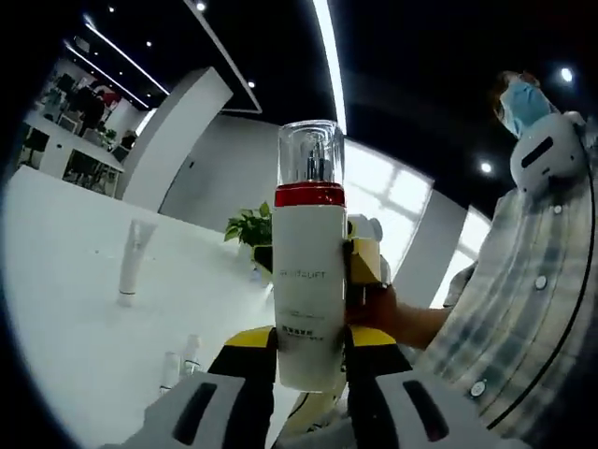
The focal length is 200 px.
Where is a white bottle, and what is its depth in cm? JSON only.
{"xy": [310, 214], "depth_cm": 9.5}
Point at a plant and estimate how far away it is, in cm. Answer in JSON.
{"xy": [252, 228], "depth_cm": 106.0}
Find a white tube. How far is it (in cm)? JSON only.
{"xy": [140, 229], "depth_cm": 25.6}
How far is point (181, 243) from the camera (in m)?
0.799
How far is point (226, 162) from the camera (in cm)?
290.7
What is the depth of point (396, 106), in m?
1.764
